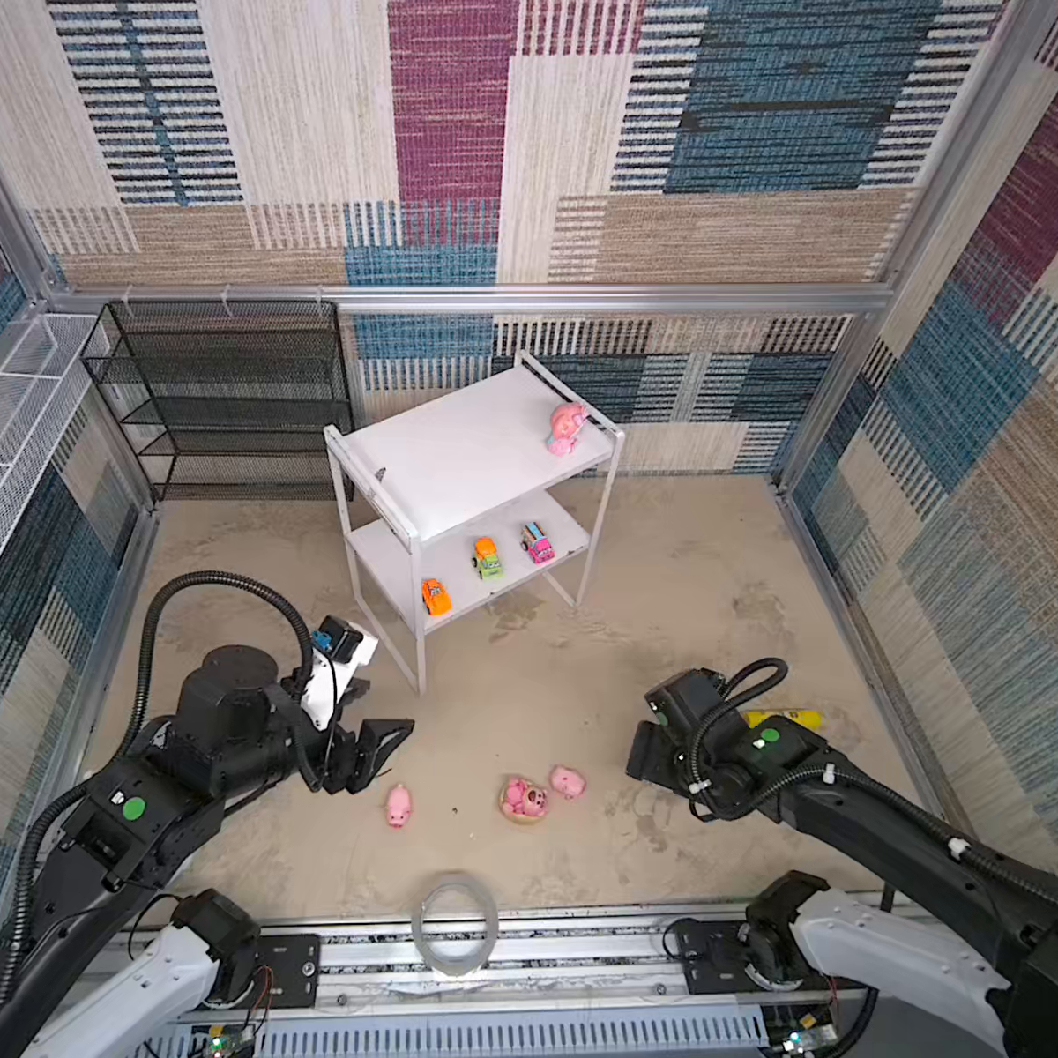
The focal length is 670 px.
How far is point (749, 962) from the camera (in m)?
0.739
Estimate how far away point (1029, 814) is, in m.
0.765
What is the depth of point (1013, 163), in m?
0.771
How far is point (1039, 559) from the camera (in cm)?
74.1
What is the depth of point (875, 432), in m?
1.017
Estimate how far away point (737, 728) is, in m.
0.652
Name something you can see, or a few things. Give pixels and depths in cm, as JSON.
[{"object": "pink toy truck", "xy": [540, 551], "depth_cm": 89.8}, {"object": "pink bear donut toy", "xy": [523, 801], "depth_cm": 83.7}, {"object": "green toy car", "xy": [486, 558], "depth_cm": 88.2}, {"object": "black wire rack", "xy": [214, 398], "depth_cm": 112.0}, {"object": "clear tape roll", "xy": [480, 891], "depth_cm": 77.5}]
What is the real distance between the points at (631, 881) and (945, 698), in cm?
49.3
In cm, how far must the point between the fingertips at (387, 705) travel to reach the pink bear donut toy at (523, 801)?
27.4
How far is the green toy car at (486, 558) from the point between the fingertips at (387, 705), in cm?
27.6
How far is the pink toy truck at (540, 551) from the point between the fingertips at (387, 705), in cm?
32.9
